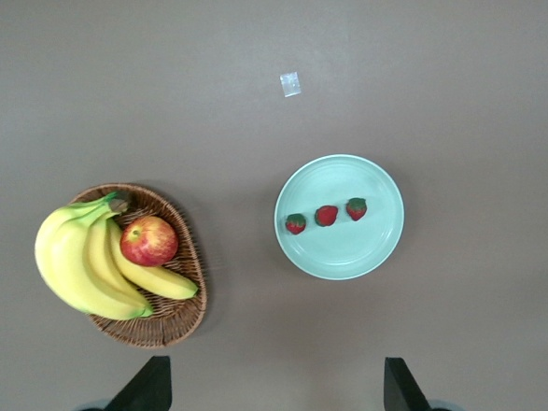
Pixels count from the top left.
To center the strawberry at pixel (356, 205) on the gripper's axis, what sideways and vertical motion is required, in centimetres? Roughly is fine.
right by 9 cm and up by 6 cm
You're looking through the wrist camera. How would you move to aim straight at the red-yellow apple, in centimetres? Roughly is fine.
left by 21 cm and up by 1 cm
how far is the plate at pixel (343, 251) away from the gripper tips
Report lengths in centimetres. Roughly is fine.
43 cm
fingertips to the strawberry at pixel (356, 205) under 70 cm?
yes
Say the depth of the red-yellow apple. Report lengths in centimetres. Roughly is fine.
51 cm
